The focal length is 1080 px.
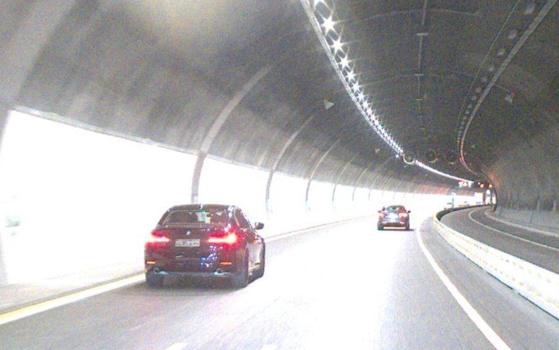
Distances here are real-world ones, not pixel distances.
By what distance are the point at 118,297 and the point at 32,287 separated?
1.96 m

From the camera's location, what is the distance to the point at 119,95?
25.9 meters

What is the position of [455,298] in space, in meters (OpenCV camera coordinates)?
(2.88, 1.93, 17.51)

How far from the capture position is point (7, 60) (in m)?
18.7

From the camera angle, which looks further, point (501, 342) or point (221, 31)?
point (221, 31)

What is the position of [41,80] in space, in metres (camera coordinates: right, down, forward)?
(-4.39, -1.67, 20.71)

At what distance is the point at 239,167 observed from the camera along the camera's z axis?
48056mm

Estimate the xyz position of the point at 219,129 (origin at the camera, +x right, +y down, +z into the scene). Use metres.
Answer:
(-2.15, -1.59, 39.56)

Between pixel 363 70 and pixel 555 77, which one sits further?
pixel 363 70

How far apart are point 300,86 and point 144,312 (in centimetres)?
3242

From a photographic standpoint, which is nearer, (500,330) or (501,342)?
(501,342)

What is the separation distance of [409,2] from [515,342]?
25.9 metres

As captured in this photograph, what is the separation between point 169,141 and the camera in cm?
3324

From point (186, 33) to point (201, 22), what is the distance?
18.7 inches

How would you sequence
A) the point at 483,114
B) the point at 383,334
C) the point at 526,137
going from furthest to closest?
the point at 483,114 → the point at 526,137 → the point at 383,334

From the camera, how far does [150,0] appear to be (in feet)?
75.7

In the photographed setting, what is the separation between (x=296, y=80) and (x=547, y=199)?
31355 millimetres

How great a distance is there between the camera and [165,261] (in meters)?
18.2

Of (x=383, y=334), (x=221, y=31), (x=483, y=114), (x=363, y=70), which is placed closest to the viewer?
(x=383, y=334)

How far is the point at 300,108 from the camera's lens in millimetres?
52538

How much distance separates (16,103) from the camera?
2001 centimetres

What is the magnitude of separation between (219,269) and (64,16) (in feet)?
17.4

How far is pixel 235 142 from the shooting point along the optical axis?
44483 mm
